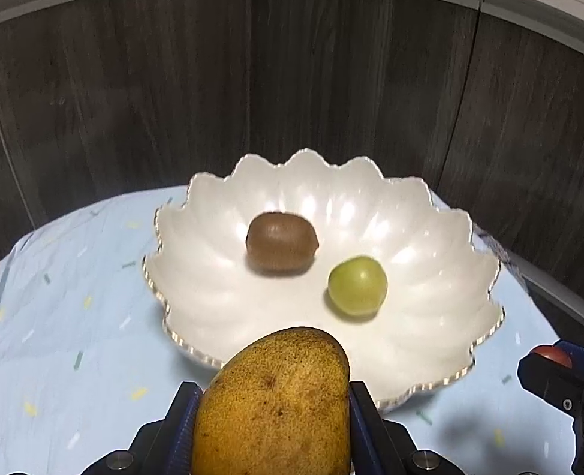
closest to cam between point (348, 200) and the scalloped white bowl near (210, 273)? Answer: That would be the scalloped white bowl near (210, 273).
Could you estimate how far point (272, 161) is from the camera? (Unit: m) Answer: Roughly 0.714 m from the viewpoint.
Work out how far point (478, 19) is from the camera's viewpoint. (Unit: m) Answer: Point (478, 19) sits about 0.359 m away.
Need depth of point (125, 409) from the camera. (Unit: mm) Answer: 221 mm.
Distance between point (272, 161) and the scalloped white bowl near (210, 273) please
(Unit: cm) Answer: Estimated: 44.0 cm.
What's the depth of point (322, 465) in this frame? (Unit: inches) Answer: It's about 3.1 in away.
